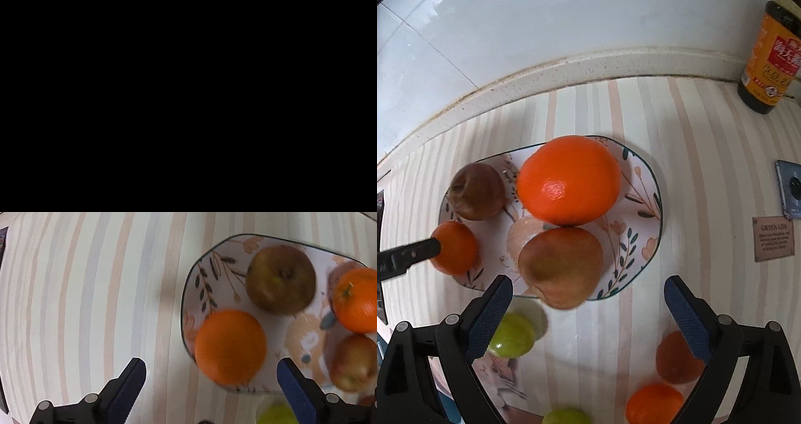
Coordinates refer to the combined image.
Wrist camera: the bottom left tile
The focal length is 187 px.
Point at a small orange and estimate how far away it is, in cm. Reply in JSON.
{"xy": [230, 346], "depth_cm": 13.2}
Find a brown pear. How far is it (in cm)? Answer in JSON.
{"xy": [280, 279], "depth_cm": 13.5}
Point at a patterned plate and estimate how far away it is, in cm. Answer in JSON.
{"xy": [209, 271], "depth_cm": 17.6}
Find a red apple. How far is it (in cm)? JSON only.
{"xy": [355, 363], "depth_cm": 14.5}
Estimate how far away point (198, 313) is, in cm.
17.6
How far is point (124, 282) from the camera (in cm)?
19.0
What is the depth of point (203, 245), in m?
0.197
